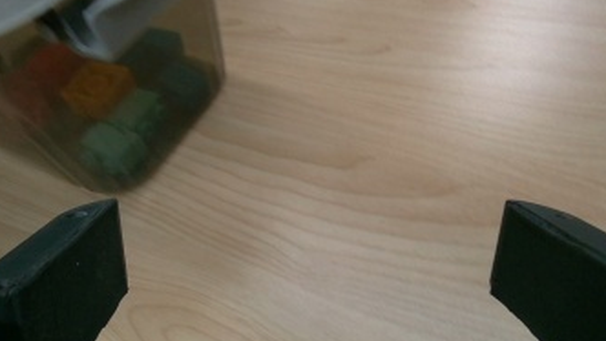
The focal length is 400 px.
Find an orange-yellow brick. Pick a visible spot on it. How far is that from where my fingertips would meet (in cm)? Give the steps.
Where the fingertips would meet: pixel (305, 219), depth ≈ 11.2 cm
Orange-yellow brick: pixel (103, 84), depth ≈ 19.4 cm
Ahead = object depth - fingertip depth = 19.4 - 11.2 = 8.2 cm
Right of the fingertips ≈ -9.3 cm
Down from the fingertips ≈ -6.0 cm
Straight-line distance = √(ahead² + right² + down²) = √(8.2² + (-9.3)² + (-6.0)²) = 13.8 cm
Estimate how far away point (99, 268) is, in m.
0.080
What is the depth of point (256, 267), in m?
0.200
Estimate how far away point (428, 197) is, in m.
0.208
